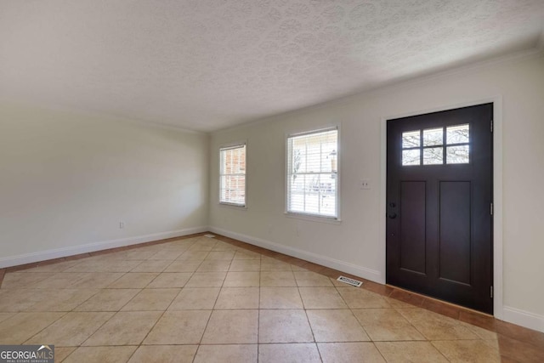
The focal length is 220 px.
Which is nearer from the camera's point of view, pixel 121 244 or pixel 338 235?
pixel 338 235

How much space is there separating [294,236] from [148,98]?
3151mm

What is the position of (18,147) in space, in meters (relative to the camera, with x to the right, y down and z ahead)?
(-3.82, -0.51, 3.31)

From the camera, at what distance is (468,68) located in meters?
2.25

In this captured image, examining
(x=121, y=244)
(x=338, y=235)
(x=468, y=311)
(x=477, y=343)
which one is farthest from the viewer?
(x=121, y=244)

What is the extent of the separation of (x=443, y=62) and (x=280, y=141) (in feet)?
7.95

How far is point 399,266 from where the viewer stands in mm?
2689

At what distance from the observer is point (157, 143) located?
4.75 m

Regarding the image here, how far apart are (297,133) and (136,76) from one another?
2.36m

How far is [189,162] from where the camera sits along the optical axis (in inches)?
208

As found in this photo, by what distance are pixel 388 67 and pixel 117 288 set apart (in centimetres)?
397

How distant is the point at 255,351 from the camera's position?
1.70 m

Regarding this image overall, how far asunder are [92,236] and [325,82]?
15.3 feet

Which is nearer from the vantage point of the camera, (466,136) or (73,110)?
(466,136)

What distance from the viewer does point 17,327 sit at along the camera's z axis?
1.91m

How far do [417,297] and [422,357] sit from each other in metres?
1.01

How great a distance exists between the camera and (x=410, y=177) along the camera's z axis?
103 inches

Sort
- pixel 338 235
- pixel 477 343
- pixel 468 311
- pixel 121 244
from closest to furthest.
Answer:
pixel 477 343, pixel 468 311, pixel 338 235, pixel 121 244

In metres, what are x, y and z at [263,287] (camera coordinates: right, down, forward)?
(-0.11, 1.31, 2.70)

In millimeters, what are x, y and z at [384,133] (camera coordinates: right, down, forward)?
(1435, -617, 2799)

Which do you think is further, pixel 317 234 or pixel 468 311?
pixel 317 234

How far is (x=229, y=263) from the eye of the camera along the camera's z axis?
3.49 meters

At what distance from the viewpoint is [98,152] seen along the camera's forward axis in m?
4.04
